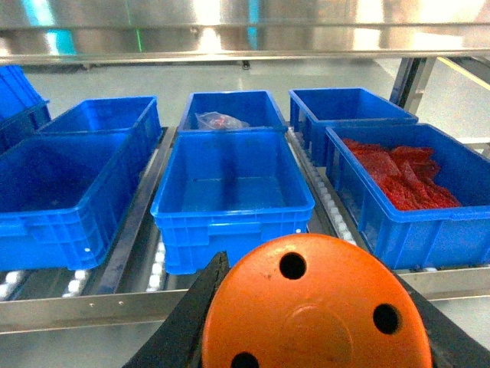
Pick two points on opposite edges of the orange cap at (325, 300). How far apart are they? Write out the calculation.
True size ≈ 4.4 cm
Endpoints: (211, 300), (412, 300)
Size in the image = 412 - 211 = 201 px
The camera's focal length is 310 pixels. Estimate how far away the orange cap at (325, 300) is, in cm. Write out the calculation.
Depth = focal length × true size / size in the image = 310 × 4.4 / 201 = 6.8 cm
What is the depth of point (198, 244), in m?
0.618
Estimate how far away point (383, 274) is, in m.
0.067
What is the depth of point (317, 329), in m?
0.062
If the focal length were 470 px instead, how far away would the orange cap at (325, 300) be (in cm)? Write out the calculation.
Depth = focal length × true size / size in the image = 470 × 4.4 / 201 = 10.3 cm
